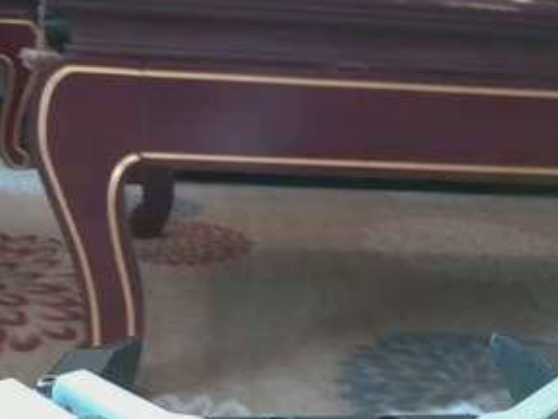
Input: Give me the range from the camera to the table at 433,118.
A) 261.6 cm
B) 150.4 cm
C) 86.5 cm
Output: C
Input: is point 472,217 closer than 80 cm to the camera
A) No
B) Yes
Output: A
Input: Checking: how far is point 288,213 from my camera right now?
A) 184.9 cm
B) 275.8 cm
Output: A
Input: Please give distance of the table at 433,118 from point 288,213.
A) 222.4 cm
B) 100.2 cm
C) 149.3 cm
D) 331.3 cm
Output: B
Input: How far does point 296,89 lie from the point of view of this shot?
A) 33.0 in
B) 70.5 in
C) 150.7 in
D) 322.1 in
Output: A
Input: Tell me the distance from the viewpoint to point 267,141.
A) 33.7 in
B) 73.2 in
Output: A
